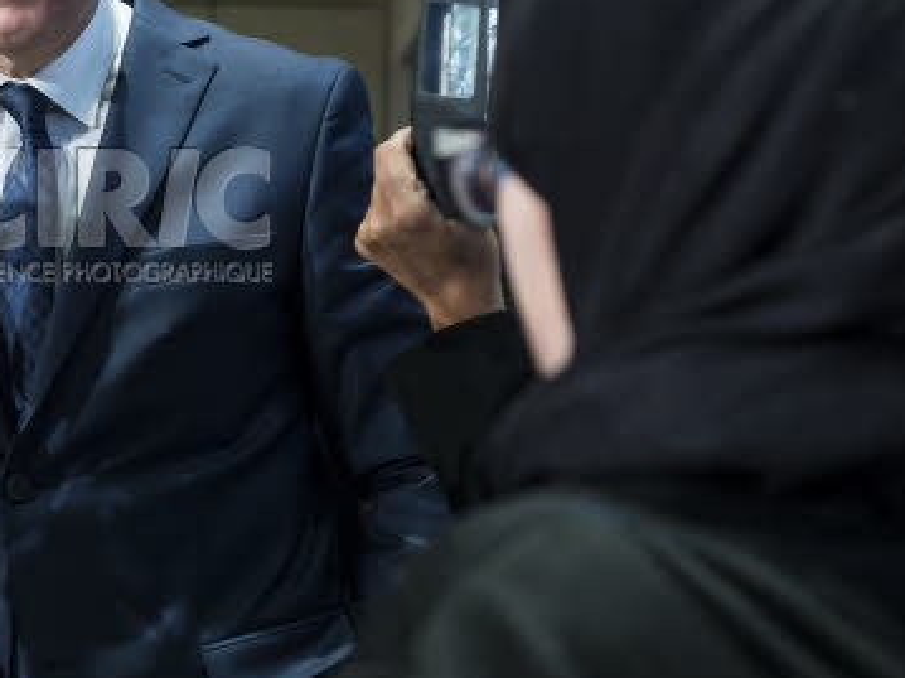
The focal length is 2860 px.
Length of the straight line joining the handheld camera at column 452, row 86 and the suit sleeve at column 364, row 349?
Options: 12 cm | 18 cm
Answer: 18 cm
